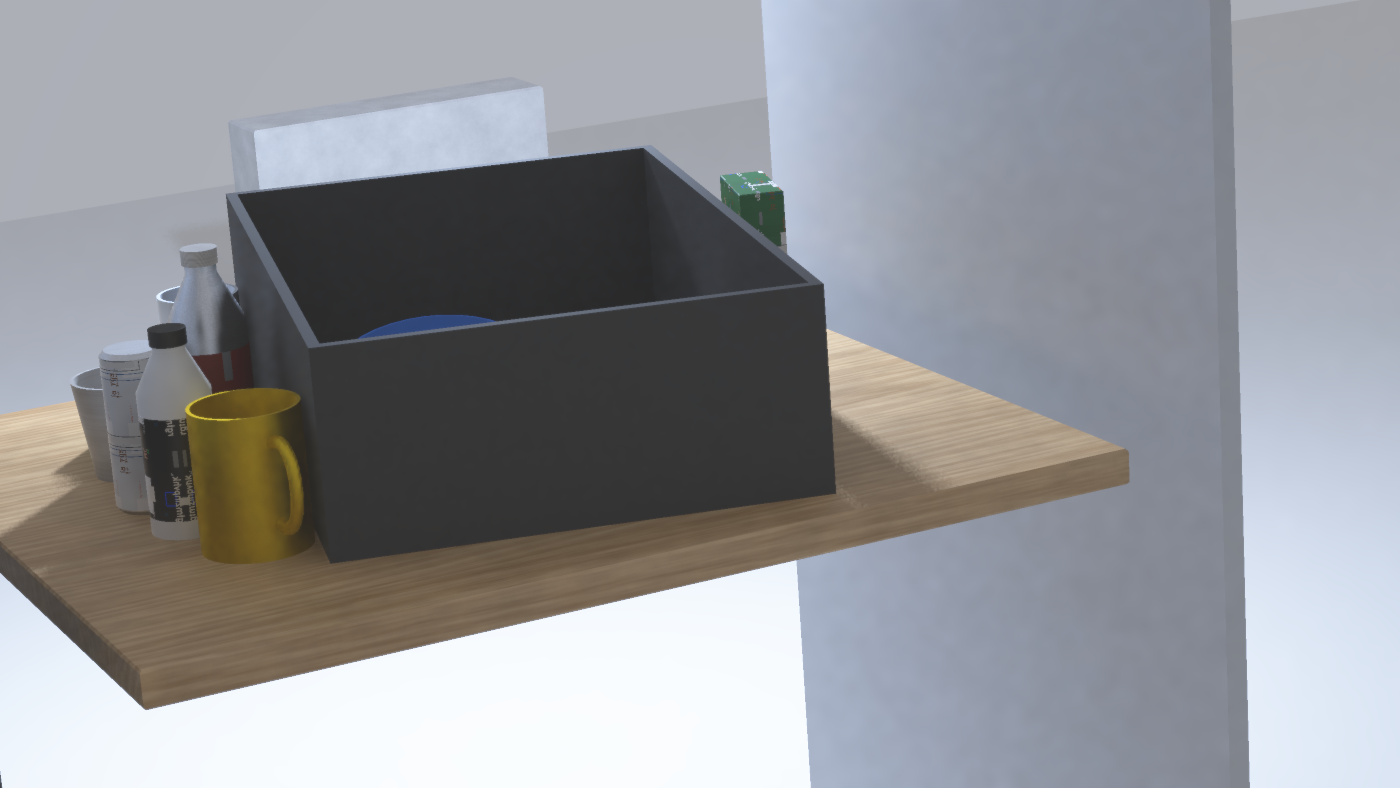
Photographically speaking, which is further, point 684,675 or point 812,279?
point 684,675

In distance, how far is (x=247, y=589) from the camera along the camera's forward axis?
98.33 inches

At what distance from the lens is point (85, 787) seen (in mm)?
4052

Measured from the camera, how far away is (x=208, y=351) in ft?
8.85

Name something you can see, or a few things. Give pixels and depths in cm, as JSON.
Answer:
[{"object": "bottle", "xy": [169, 431], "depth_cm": 260.1}]

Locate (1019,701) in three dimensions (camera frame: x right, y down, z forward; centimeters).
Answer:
(29.5, 28.4, 309.3)

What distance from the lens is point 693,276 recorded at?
299.2cm

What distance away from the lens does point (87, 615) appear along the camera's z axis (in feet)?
8.09

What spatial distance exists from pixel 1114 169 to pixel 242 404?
0.75 meters

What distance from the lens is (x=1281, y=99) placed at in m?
7.60

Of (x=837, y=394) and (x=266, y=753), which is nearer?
(x=837, y=394)

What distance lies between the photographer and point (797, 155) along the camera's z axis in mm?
3290

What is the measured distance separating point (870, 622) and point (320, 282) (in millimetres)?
662

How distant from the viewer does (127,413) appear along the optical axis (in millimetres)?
2669

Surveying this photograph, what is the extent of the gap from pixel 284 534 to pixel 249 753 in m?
1.62

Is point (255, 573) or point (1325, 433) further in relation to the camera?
point (1325, 433)

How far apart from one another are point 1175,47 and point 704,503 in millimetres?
527

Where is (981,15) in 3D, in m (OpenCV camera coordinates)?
(0.247, -0.331, 2.931)
